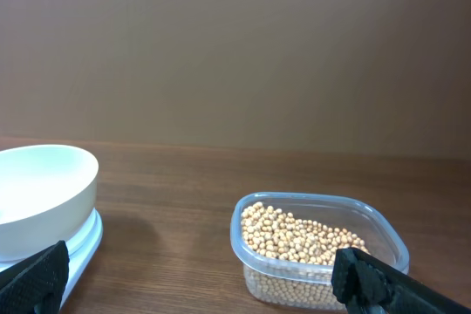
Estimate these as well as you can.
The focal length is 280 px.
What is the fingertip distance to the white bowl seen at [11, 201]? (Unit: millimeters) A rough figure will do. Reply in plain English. Around 358 millimetres to the white bowl seen at [11, 201].
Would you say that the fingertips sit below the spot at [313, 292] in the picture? No.
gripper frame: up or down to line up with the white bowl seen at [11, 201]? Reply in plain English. In gripper coordinates, pointing straight at the white bowl seen at [11, 201] requires the gripper to move down.
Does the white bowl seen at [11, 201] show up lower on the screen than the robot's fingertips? No.
